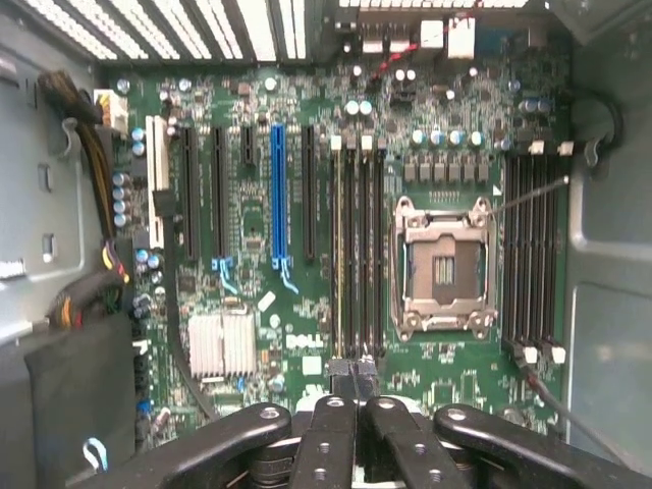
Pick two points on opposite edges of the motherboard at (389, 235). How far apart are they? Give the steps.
True size ≈ 31.2 cm
Edges: (132, 244), (566, 230)
Size in pixels = √((566 − 132)² + (244 − 230)²) = 434 px
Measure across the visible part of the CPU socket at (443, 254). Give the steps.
True size ≈ 8.6 cm
Edges: (443, 211), (443, 330)
Size in pixels = 330 − 211 = 119 px
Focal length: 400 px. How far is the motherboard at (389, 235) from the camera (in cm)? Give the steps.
Depth = focal length × true size / size in pixels = 400 × 31.2 / 434 = 28.8 cm
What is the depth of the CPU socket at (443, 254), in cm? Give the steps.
Depth = focal length × true size / size in pixels = 400 × 8.6 / 119 = 28.9 cm
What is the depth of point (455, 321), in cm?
28.9
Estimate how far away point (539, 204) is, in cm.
28.7
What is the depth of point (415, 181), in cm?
28.6
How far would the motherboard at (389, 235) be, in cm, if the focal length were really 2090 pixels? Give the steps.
Depth = focal length × true size / size in pixels = 2090 × 31.2 / 434 = 150.2 cm
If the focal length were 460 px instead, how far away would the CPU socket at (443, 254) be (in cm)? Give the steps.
Depth = focal length × true size / size in pixels = 460 × 8.6 / 119 = 33.2 cm
